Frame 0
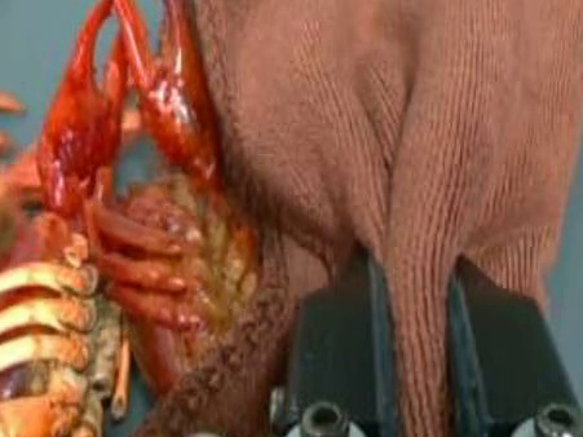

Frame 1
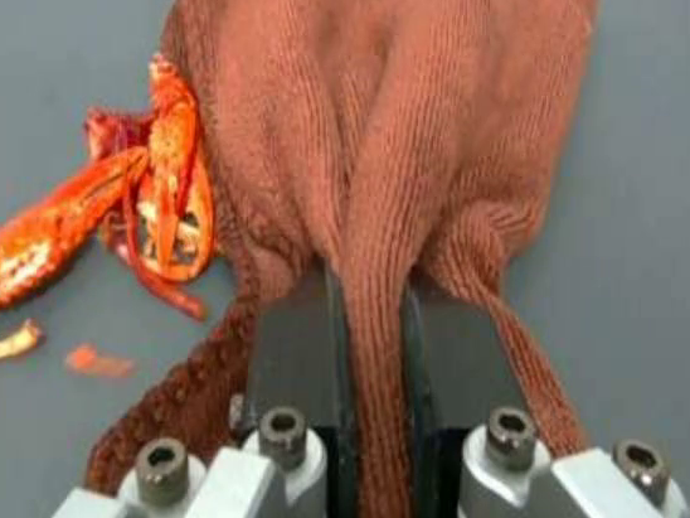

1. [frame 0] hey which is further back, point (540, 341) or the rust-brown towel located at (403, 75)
The rust-brown towel located at (403, 75)
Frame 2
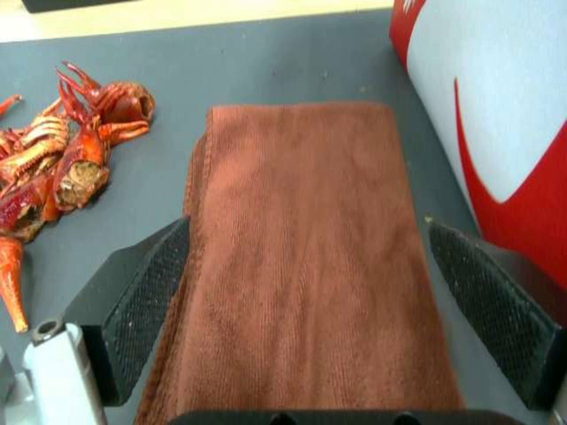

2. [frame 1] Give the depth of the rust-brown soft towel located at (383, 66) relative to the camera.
14.7 cm
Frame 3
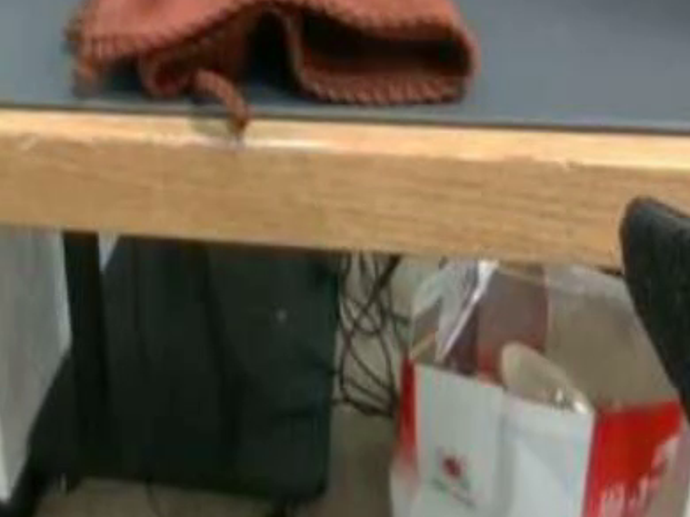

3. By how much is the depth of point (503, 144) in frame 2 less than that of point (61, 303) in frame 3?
117.2 cm
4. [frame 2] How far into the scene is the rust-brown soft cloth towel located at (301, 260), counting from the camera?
14.3 cm
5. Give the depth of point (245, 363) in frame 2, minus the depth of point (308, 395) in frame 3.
-116.8 cm
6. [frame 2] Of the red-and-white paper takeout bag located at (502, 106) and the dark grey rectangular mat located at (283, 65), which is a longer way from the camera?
The dark grey rectangular mat
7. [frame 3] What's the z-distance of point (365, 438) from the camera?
129.9 cm
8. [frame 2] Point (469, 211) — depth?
16.6 cm
